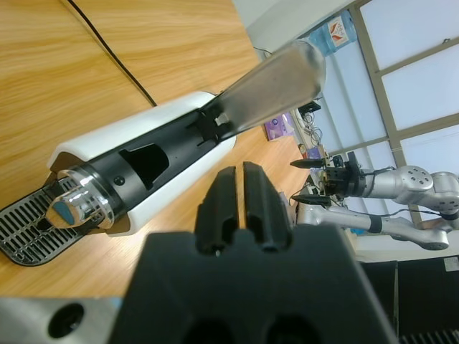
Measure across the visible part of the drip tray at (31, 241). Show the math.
Actual size: about 8.3 cm
Edge pixels: (16, 202), (55, 255)
Size in the image = sqrt((55 - 16)^2 + (255 - 202)^2) = 66 px
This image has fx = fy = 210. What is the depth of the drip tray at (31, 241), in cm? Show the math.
Depth = focal length * actual size / size in the image = 210 * 8.3 / 66 = 26.4 cm
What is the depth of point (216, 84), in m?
0.646
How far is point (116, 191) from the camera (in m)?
0.180
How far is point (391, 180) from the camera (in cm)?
44.5
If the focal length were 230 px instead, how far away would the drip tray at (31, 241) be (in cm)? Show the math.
Depth = focal length * actual size / size in the image = 230 * 8.3 / 66 = 28.9 cm
